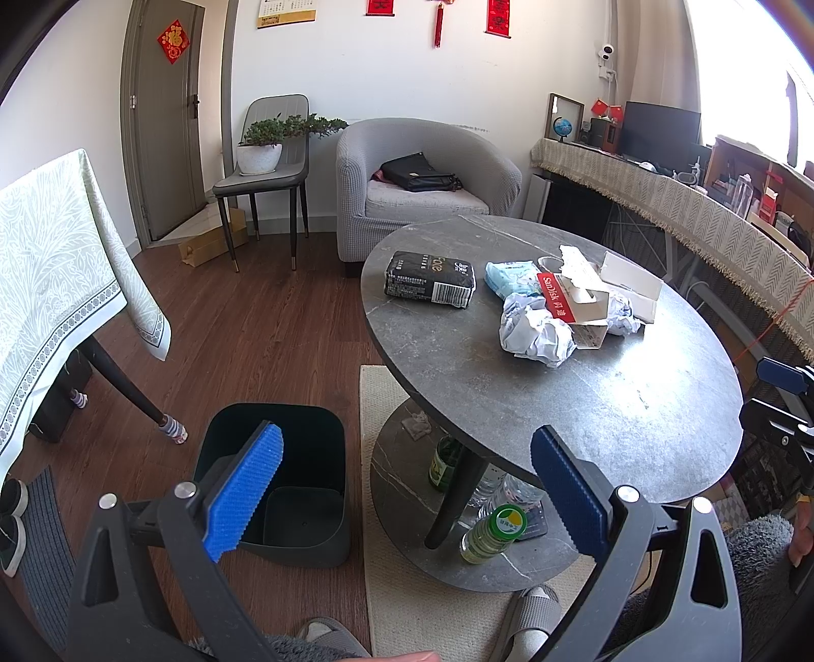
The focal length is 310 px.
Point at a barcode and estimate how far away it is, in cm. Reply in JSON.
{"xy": [453, 294], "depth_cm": 25.0}
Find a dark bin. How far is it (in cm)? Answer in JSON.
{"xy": [285, 489], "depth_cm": 59.4}
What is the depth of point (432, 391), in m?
0.189
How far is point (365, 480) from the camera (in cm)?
64.3
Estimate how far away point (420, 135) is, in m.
1.326
